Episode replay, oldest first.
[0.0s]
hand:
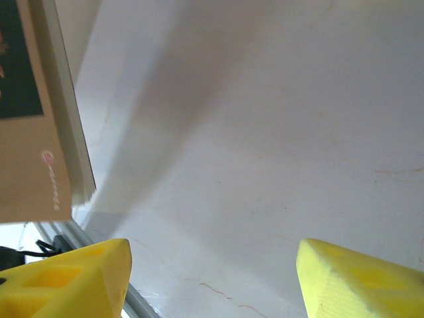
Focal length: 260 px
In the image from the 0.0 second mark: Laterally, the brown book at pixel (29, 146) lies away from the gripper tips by 11.0 cm left.
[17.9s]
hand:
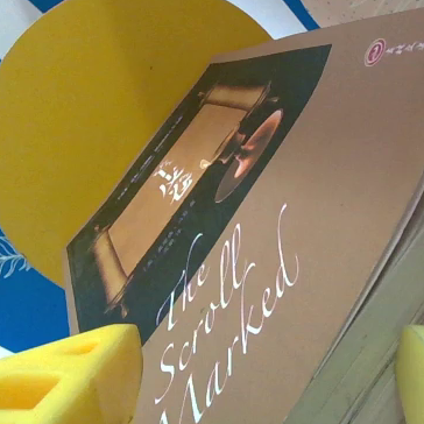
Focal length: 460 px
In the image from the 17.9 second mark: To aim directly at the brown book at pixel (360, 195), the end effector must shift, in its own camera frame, up.
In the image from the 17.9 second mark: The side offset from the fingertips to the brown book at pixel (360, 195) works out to 1.9 cm right.
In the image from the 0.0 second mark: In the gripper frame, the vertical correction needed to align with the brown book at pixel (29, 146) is 1.0 cm up.
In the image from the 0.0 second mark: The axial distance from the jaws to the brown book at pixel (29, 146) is 7.0 cm.
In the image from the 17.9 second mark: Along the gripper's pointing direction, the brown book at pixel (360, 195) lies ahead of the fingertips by 1.6 cm.
